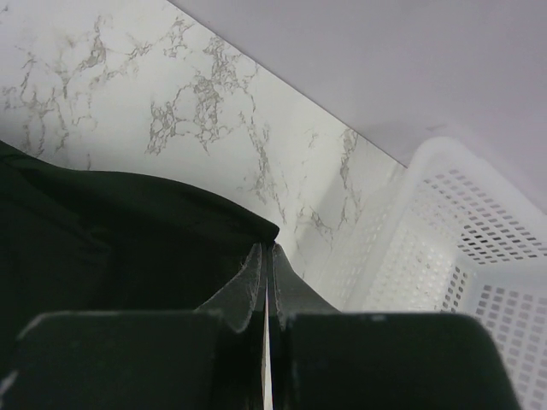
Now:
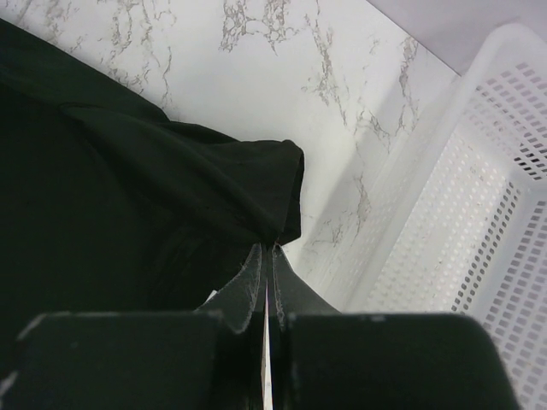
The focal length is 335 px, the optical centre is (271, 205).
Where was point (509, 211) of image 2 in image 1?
[458, 296]
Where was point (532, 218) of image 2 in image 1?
[479, 303]
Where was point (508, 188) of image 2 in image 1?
[454, 273]
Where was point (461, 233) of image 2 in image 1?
hidden
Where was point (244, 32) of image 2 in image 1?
[173, 134]
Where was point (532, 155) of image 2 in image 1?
[473, 243]
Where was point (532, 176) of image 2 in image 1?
[476, 261]
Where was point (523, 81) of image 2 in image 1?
[456, 184]
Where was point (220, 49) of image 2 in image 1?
[146, 152]
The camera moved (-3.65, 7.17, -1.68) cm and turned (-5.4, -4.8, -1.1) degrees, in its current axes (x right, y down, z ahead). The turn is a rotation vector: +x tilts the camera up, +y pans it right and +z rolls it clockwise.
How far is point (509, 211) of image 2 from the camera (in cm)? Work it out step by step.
Same point in image 1: (458, 296)
Lens distortion: small
Without the rotation = (458, 296) rotated by (5.4, 4.8, 1.1) degrees = (490, 271)
Shift in y = 271 - 211 = 60 px
Pixels from centre = 271 - 205 = 66 px
Depth = (focal length * move down - pixels from centre * move ahead) / shift = (335 * 7.17 - 66 * (-1.68)) / 60 = (2401.95 - (-110.88)) / 60 = 2512.83 / 60 = 41.9 cm
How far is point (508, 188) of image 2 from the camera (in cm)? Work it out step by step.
Same point in image 1: (454, 273)
Lens distortion: small
Without the rotation = (454, 273) rotated by (5.4, 4.8, 1.1) degrees = (488, 247)
Shift in y = 247 - 188 = 59 px
Pixels from centre = 247 - 205 = 42 px
Depth = (focal length * move down - pixels from centre * move ahead) / shift = (335 * 7.17 - 42 * (-1.68)) / 59 = (2401.95 - (-70.56)) / 59 = 2472.51 / 59 = 41.9 cm
